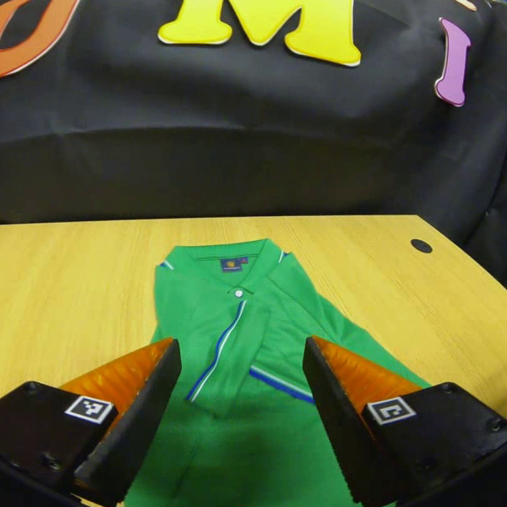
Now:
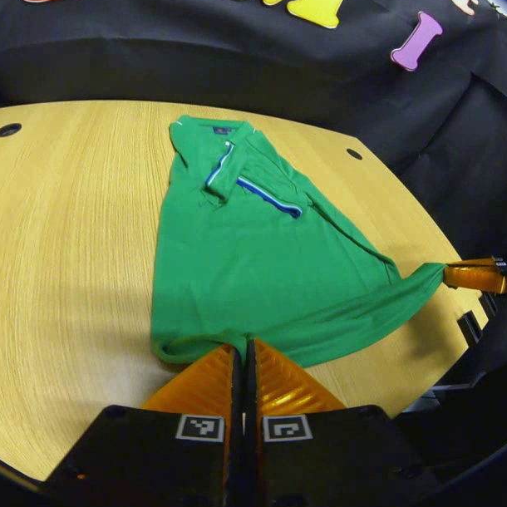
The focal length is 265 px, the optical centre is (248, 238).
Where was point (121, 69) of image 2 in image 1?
[93, 178]
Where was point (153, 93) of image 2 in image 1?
[142, 205]
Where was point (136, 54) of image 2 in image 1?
[104, 155]
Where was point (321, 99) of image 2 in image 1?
[366, 174]
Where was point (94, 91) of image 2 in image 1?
[71, 209]
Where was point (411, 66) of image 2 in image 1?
[459, 99]
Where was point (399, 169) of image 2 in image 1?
[468, 239]
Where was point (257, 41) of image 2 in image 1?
[259, 110]
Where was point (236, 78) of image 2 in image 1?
[246, 169]
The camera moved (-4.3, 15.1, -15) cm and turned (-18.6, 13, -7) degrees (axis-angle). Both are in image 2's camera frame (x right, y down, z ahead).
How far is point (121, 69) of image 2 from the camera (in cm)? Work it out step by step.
In image 1: (93, 178)
Lens distortion: too large to triangulate
Estimated depth ≈ 40.6 cm
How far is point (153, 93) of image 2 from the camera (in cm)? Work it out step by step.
In image 1: (142, 205)
Lens distortion: too large to triangulate
Estimated depth ≈ 49.0 cm
